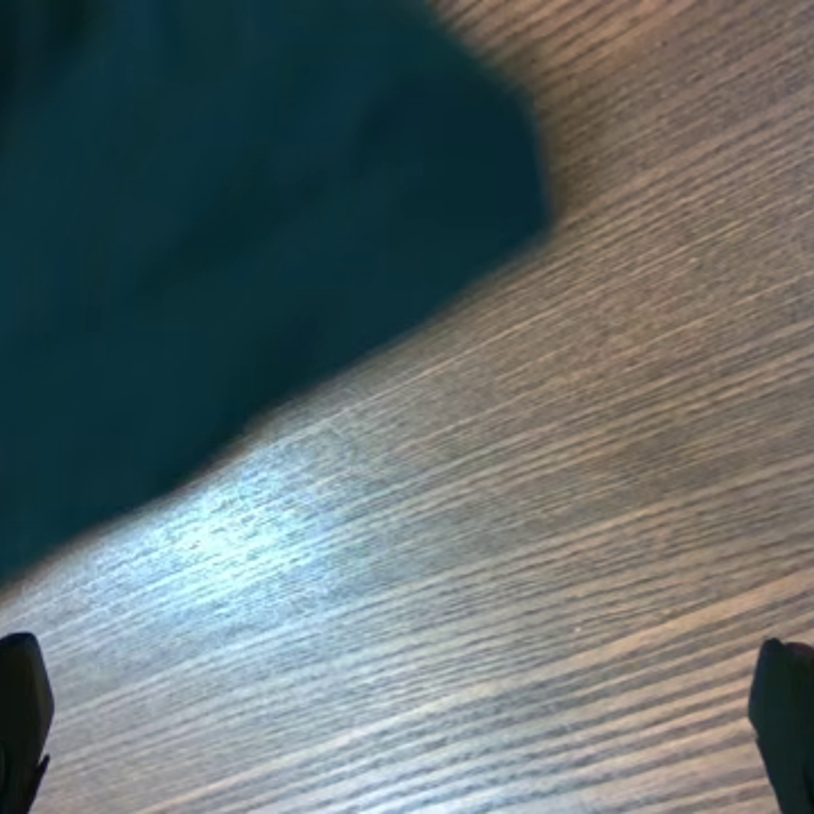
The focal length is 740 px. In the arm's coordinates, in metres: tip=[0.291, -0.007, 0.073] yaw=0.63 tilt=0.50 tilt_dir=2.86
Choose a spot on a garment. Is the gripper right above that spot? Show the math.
Garment: at (39, 270)
Going straight down, the gripper lands at: (531, 539)
Offset right in the image ~ -0.150 m
Offset up in the image ~ 0.070 m
Image right, in the arm's axes = (cos(yaw), sin(yaw)) = (cos(0.63), sin(0.63)) = (0.808, 0.589)
Image up, in the arm's axes = (-sin(yaw), cos(yaw)) = (-0.589, 0.808)
Move = offset right * image right + offset up * image up = -0.150 * (0.808, 0.589) + 0.070 * (-0.589, 0.808) = (-0.162, -0.032) m
New position = tip + move = (0.291, -0.007) + (-0.162, -0.032) = (0.129, -0.039) m
Distance to move = sqrt((-0.162)**2 + (-0.032)**2) = 0.165 m
Lined up (within 0.02 m)? 0.165 >= 0.02, so no
